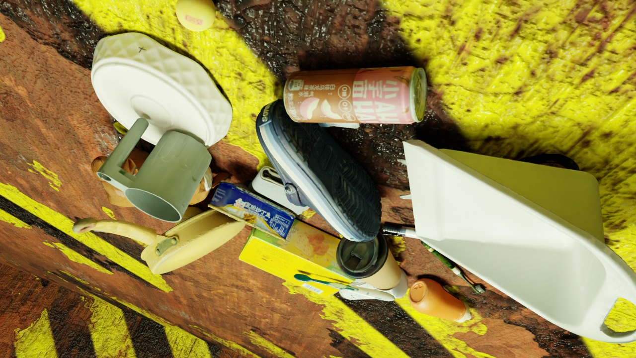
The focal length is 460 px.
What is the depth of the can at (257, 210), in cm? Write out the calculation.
Opposite edges: (214, 192), (290, 227)
Real span ≈ 14.1 cm
Span in pixels = √((290 − 214)² + (227 − 192)²) = 84 px
Depth = focal length × real span ÷ span in pixels = 460 × 14.1 ÷ 84 = 77.2 cm
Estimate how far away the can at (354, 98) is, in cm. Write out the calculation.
Opposite edges: (283, 94), (427, 94)
Real span ≈ 15.4 cm
Span in pixels = 427 − 283 = 144 px
Depth = focal length × real span ÷ span in pixels = 460 × 15.4 ÷ 144 = 49.2 cm
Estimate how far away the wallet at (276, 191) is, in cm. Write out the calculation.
Opposite edges: (260, 169), (300, 214)
Real span ≈ 9.6 cm
Span in pixels = √((300 − 260)² + (214 − 169)²) = 60 px
Depth = focal length × real span ÷ span in pixels = 460 × 9.6 ÷ 60 = 73.6 cm
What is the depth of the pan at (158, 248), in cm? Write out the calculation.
Opposite edges: (75, 233), (240, 222)
Real span ≈ 28.2 cm
Span in pixels = √((240 − 75)² + (233 − 222)²) = 165 px
Depth = focal length × real span ÷ span in pixels = 460 × 28.2 ÷ 165 = 78.6 cm
